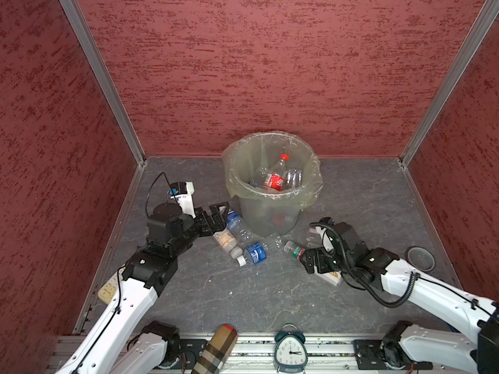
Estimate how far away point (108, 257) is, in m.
0.994
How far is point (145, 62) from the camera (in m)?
0.933
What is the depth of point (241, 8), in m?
0.794
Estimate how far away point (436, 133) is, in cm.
106.6
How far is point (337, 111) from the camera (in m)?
1.079
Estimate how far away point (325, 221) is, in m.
0.778
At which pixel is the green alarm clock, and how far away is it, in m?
(290, 352), 0.728 m
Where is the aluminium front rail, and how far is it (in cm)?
(246, 353), 77.0 cm
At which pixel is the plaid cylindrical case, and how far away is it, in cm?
(209, 363), 71.1 cm
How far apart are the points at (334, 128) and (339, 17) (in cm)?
42.9
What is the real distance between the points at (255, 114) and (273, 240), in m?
0.497
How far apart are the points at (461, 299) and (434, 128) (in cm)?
80.4
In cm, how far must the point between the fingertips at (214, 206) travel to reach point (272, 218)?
25.2
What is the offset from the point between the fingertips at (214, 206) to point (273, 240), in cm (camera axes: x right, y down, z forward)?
17.1, 12.7, 15.6
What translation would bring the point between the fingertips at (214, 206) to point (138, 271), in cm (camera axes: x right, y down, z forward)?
-10.4, 10.4, -23.6
